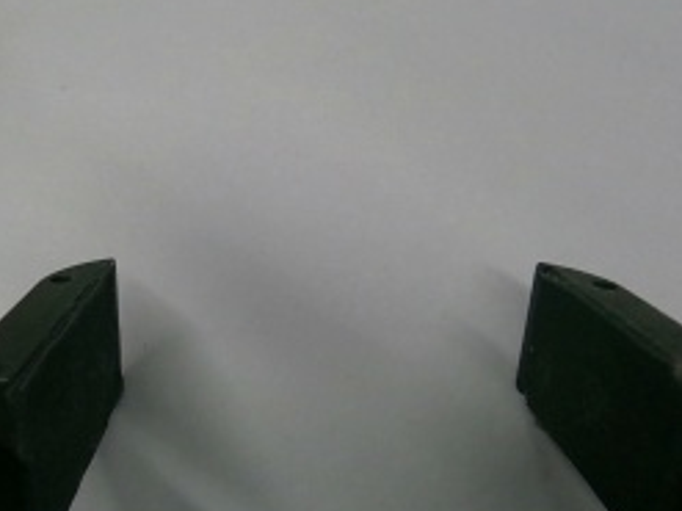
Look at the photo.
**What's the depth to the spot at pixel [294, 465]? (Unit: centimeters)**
9.8

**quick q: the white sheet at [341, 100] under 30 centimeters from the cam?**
Yes.

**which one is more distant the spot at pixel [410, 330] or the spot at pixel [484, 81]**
spot at pixel [484, 81]

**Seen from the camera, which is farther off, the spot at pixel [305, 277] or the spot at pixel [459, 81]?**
spot at pixel [459, 81]

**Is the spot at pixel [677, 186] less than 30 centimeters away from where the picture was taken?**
Yes.

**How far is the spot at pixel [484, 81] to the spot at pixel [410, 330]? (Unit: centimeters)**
6.6

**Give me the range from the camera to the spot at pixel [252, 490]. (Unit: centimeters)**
9.5

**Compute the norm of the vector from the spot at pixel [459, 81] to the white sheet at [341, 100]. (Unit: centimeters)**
2.8

